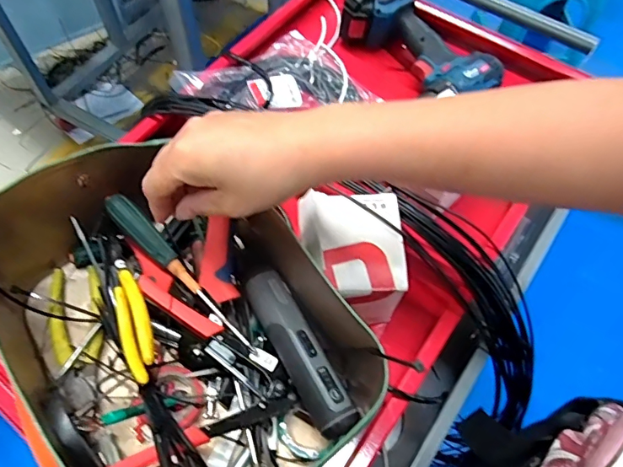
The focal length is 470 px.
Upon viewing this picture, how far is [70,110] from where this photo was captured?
4.958 feet

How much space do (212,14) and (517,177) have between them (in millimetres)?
1960

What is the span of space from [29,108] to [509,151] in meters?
1.87

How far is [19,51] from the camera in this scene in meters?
1.37

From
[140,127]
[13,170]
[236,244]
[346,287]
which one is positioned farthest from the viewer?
[13,170]

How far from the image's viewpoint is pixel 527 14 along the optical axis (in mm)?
710

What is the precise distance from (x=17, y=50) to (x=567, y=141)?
156.7 cm

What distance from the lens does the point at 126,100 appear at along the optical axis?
1732mm

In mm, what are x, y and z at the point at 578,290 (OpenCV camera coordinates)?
(266, 57, 480)

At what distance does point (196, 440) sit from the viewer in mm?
353

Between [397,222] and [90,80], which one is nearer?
[397,222]

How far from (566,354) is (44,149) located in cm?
174.1

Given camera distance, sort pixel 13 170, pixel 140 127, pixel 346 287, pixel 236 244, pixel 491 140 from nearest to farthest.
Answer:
pixel 491 140 < pixel 346 287 < pixel 236 244 < pixel 140 127 < pixel 13 170

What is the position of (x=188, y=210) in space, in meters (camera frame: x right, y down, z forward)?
(-0.092, -0.017, 0.350)

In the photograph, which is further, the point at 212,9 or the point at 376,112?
the point at 212,9

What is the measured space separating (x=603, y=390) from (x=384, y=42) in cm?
49.0

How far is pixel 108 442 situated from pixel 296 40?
0.54 metres

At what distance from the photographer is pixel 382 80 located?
25.67 inches

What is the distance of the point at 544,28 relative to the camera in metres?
0.70

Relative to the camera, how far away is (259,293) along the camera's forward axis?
16.25 inches

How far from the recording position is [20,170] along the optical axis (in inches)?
63.35

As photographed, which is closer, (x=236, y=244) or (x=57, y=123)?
(x=236, y=244)

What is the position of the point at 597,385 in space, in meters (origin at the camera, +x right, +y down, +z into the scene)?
(0.283, 0.151, 0.478)
